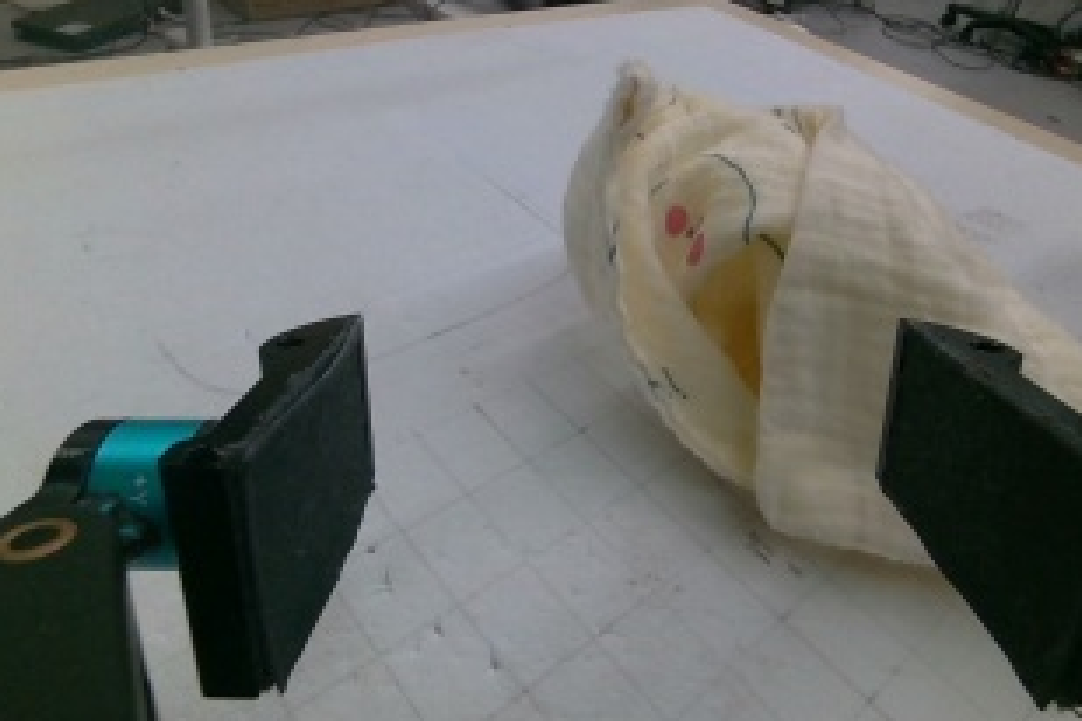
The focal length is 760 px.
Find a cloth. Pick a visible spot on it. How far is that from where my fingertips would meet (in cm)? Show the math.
Where the fingertips would meet: pixel (618, 379), depth: about 11.4 cm
Cloth: pixel (761, 250), depth: about 18.0 cm
Forward = object depth - fingertip depth = 18.0 - 11.4 = 6.6 cm
Right of the fingertips: about 4.0 cm
Down from the fingertips: about -2.6 cm
Straight-line distance = sqrt(forward^2 + right^2 + down^2) = sqrt(6.6^2 + 4.0^2 + (-2.6)^2) = 8.1 cm
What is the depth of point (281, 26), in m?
2.206
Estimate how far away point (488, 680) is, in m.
0.158
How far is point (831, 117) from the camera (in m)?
0.201
